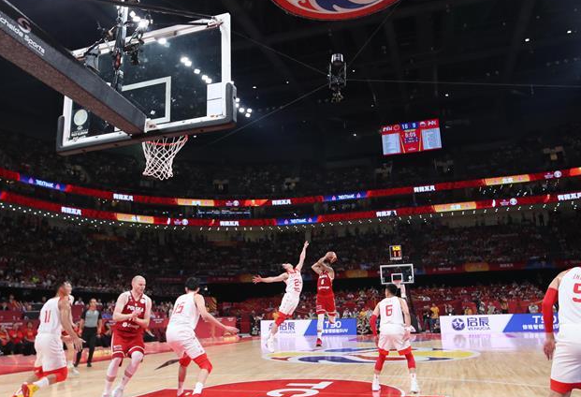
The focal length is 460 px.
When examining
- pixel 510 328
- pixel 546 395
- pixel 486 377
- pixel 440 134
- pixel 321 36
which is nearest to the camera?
pixel 546 395

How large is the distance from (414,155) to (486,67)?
9.06m

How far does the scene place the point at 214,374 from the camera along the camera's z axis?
10543 millimetres

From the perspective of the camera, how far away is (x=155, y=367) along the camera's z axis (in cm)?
1227

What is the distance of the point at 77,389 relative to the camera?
8.93 m

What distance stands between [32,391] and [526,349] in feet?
43.2

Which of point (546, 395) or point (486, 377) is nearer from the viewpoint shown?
point (546, 395)

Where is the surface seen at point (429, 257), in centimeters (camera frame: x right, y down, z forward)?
(1098, 460, 3563)

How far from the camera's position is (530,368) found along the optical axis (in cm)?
985

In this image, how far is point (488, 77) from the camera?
99.9ft

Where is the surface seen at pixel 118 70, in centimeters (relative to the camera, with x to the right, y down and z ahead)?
(-229, -170, 611)

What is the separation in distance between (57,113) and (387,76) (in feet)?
79.3

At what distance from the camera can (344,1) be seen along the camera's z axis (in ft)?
35.7

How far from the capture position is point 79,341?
816 cm

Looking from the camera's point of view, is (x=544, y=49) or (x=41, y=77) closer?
(x=41, y=77)

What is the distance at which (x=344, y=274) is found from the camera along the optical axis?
36749 millimetres

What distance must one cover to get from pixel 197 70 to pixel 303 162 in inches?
1430

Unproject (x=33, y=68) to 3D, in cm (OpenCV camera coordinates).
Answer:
(-238, -120, 426)

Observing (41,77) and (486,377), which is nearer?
(41,77)

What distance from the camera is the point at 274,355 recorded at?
567 inches

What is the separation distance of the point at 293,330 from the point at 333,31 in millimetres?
15646

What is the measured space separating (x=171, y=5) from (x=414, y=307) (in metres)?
22.5

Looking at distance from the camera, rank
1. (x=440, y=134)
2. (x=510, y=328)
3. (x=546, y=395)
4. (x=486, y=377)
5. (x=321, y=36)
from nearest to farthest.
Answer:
(x=546, y=395) → (x=486, y=377) → (x=510, y=328) → (x=321, y=36) → (x=440, y=134)
